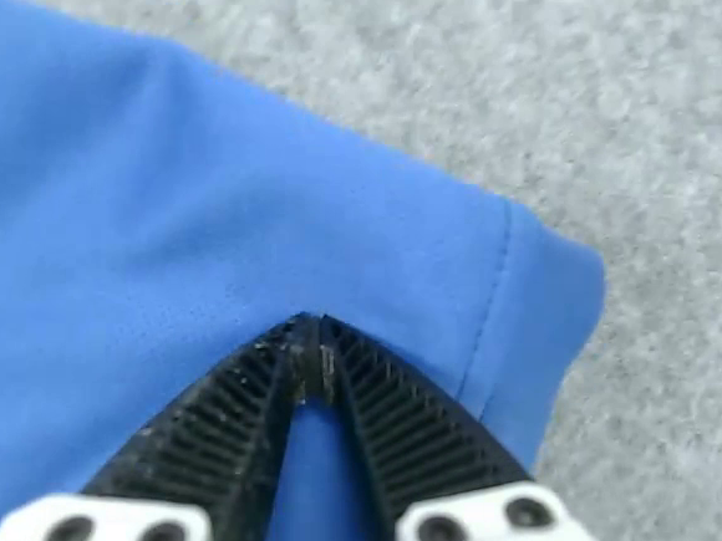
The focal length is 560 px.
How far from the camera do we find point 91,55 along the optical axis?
0.113m

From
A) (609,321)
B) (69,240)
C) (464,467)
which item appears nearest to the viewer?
(464,467)

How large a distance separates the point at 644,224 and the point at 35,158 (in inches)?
5.60

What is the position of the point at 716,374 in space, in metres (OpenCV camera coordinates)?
(0.094, 0.028, 0.152)

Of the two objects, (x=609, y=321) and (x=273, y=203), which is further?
(x=609, y=321)

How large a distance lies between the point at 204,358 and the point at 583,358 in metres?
0.092

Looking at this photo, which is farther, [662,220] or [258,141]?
[662,220]

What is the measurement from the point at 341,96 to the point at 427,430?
77 mm

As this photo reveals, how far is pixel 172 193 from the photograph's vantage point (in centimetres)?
11.8

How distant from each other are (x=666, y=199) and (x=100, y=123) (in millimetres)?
137

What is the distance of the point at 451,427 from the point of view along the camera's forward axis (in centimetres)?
9.7

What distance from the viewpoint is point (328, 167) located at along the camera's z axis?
124 mm

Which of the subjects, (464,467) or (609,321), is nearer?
(464,467)

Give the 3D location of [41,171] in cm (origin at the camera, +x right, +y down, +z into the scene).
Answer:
(-6.4, -2.0, 11.2)

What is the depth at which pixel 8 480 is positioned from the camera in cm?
10.7

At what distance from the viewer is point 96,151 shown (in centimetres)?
11.5

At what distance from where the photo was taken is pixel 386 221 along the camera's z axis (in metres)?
0.126

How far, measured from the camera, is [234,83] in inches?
4.78

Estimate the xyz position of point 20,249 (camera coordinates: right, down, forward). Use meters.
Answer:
(-0.067, -0.004, 0.111)

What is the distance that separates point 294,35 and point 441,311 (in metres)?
0.071

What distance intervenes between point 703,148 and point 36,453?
17.1 cm

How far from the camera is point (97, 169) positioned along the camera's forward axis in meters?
0.116

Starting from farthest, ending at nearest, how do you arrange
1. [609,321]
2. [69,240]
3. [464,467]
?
1. [609,321]
2. [69,240]
3. [464,467]
